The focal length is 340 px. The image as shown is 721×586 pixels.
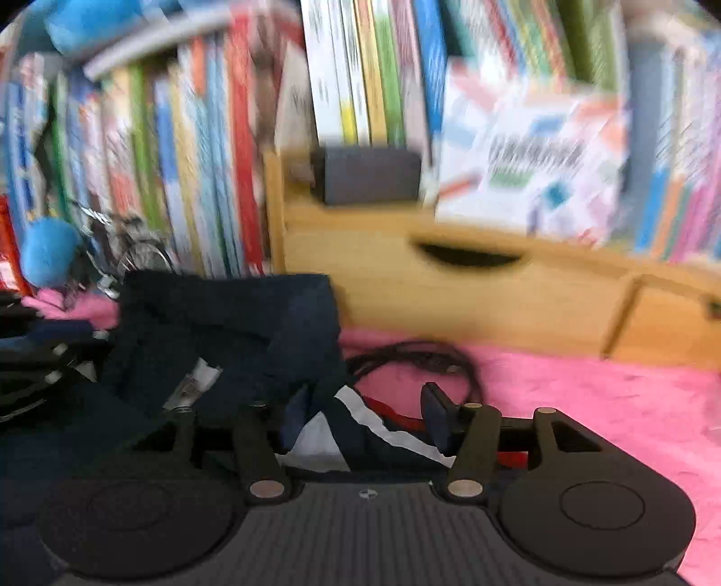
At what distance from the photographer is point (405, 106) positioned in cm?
20.4

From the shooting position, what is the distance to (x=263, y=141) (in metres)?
0.187

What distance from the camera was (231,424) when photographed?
8.1cm

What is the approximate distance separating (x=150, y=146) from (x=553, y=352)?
0.352 metres

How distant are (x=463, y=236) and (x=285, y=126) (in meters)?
0.138

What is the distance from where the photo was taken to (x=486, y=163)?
6.47 inches

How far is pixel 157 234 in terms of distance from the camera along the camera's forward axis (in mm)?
257

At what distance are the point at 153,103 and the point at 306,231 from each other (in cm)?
18.9

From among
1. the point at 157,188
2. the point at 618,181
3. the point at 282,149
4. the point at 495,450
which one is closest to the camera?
the point at 495,450

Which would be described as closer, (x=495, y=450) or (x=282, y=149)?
(x=495, y=450)

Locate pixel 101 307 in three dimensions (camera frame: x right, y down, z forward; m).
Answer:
(-0.238, -0.005, 0.235)

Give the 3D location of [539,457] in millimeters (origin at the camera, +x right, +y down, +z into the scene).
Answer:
(39, 33, 66)

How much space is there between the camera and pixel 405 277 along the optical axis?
0.642ft

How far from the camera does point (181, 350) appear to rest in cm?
20.5

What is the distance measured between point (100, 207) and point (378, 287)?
0.276 meters

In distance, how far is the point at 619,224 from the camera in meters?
0.168

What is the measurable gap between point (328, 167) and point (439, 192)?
6.6cm

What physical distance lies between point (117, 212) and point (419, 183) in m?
0.267

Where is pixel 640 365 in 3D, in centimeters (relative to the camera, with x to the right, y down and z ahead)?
(20.2, 3.8, 19.0)

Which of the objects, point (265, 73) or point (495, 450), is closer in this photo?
point (495, 450)

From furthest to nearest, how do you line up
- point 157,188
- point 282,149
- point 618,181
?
point 157,188 → point 282,149 → point 618,181

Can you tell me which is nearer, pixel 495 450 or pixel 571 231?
pixel 495 450

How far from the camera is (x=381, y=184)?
0.195m
